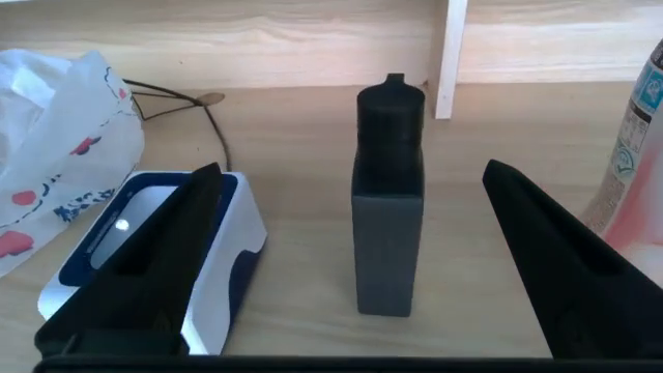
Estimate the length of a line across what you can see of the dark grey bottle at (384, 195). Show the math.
Real span ≈ 3.1 cm
Edge pixels: (351, 195), (423, 195)
Span in the image = 423 − 351 = 72 px
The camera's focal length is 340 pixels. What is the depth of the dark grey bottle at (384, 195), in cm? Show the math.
Distance = focal length × real span ÷ span in the image = 340 × 3.1 ÷ 72 = 14.6 cm
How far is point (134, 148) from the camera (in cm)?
33.8
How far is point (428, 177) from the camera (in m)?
0.301
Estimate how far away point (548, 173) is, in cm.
28.8
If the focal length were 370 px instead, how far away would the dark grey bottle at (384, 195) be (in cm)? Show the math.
Distance = focal length × real span ÷ span in the image = 370 × 3.1 ÷ 72 = 15.9 cm
